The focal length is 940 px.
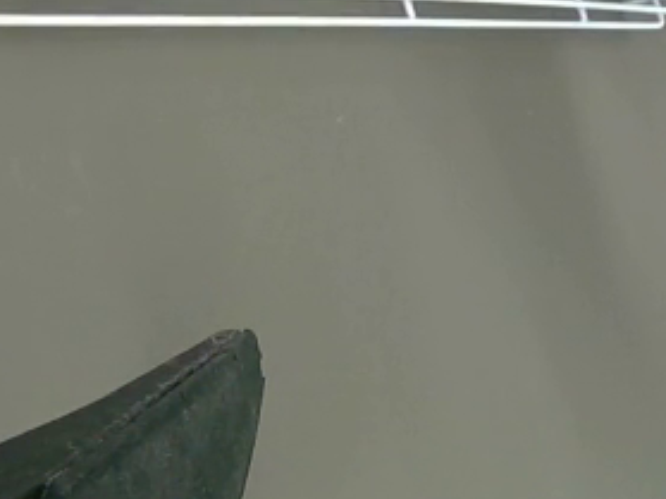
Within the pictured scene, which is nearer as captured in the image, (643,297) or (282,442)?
(282,442)

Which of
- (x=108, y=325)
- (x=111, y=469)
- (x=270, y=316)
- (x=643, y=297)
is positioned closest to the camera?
(x=111, y=469)

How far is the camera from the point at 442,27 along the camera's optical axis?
1.454 ft

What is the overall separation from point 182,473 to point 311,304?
25.8cm

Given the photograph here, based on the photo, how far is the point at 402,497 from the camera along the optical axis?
37.3 centimetres

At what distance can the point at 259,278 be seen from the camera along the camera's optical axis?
0.371 meters

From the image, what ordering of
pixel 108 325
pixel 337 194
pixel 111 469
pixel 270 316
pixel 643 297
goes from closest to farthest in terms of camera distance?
pixel 111 469
pixel 108 325
pixel 270 316
pixel 337 194
pixel 643 297

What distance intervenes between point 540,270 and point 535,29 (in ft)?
0.427

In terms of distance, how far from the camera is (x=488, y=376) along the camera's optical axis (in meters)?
0.405

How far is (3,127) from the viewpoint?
1.129 feet

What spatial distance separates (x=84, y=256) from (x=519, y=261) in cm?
19.1

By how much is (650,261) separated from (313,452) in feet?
0.695

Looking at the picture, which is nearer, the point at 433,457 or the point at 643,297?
the point at 433,457

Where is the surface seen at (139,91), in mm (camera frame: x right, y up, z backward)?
(-71, 60, -369)

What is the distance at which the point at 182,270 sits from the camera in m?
0.358

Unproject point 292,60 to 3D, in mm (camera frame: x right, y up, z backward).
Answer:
(-16, 80, -402)

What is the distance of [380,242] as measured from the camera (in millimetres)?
398

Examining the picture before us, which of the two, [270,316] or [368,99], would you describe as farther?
[368,99]

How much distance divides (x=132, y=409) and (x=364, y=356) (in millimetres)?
272

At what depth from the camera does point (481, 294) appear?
41.4 centimetres

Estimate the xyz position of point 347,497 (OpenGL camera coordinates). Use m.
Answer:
(0.006, -0.095, -0.363)

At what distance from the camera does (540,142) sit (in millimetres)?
453

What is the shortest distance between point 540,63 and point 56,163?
0.242 m
